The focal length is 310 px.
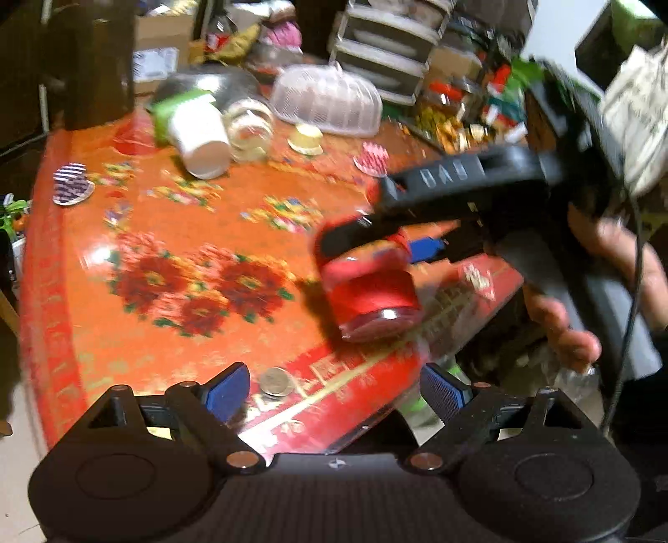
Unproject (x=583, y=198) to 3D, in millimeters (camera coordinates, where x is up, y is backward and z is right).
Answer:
(47, -109, 122)

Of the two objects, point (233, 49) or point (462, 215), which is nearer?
point (462, 215)

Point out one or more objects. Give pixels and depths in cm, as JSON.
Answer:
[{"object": "white cup", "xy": [201, 138], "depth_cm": 27.0}, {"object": "red cup", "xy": [370, 288], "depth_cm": 18.1}, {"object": "table", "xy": [175, 234], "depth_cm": 24.9}]

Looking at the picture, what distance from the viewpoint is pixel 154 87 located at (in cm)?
48.7

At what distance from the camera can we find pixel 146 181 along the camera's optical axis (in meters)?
0.287

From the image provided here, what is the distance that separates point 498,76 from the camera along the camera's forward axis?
854mm

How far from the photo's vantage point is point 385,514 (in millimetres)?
44

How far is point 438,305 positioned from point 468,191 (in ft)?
0.566

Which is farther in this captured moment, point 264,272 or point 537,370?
point 537,370

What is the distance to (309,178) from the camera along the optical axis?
1.195ft

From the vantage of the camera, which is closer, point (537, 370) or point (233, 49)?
point (233, 49)

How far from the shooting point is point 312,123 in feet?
1.542

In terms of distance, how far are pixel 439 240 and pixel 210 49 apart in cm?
72.0

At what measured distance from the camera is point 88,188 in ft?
0.802

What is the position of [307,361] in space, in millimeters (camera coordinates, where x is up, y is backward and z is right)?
(-45, -208, -18)

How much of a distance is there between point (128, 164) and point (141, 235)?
0.494ft

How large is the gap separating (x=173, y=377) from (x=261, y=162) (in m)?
0.292

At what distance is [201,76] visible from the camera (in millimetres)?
410
